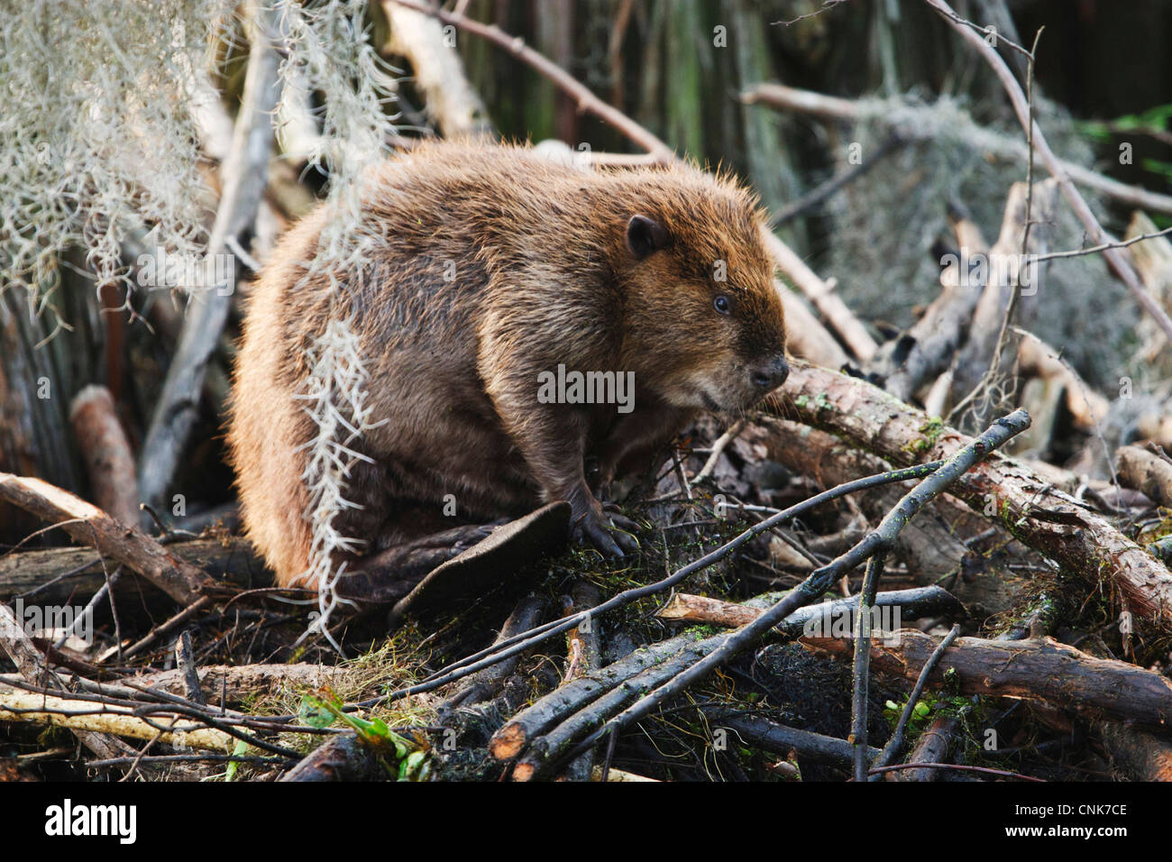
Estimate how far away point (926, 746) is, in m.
2.541
